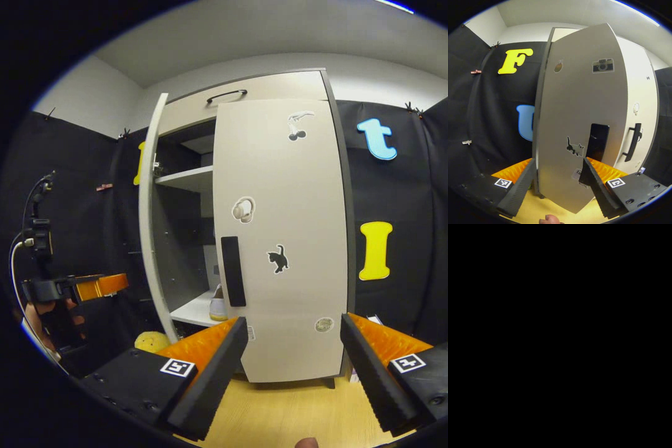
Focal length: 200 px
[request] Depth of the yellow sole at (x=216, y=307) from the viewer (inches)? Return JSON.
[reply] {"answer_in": 20.2}
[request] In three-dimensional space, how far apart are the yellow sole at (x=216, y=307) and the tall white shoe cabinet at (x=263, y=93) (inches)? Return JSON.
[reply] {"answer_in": 26.0}
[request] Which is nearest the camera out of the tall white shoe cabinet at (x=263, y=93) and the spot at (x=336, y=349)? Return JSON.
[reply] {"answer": "spot at (x=336, y=349)"}
